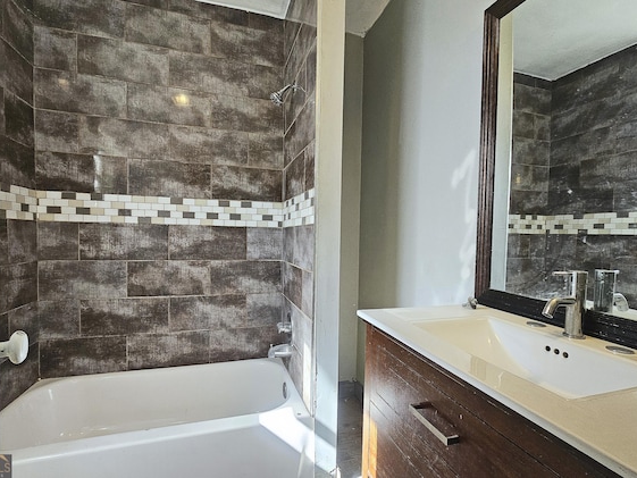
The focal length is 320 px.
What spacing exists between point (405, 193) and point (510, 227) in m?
0.72

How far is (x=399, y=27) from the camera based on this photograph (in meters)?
1.95

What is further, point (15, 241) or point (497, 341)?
point (15, 241)

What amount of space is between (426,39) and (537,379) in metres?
1.64

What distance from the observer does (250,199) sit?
2.19 meters

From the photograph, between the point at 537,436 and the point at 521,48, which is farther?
the point at 521,48

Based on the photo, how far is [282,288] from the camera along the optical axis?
7.34ft

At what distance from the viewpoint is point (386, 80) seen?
6.89 feet

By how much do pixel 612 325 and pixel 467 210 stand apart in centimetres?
64

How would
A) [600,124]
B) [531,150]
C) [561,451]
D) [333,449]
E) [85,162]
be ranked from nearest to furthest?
[561,451] < [600,124] < [531,150] < [333,449] < [85,162]

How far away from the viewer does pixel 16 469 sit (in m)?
1.11

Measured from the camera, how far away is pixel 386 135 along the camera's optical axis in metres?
2.10

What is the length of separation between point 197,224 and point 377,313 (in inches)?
56.2

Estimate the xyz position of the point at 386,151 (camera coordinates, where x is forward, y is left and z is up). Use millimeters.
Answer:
(2099, -440, 572)

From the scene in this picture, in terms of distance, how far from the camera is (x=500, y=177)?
1.25 meters

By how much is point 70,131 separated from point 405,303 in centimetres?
224

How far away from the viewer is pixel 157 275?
6.60 ft

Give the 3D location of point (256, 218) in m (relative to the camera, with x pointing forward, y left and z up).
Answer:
(2.21, 0.44, 0.14)

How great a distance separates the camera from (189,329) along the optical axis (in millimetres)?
2082

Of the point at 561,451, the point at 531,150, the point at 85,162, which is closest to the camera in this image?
the point at 561,451

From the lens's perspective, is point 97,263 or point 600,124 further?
point 97,263

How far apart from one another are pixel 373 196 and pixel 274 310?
1.07 m

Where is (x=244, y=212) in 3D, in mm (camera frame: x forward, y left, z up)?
(2179, 518, 181)
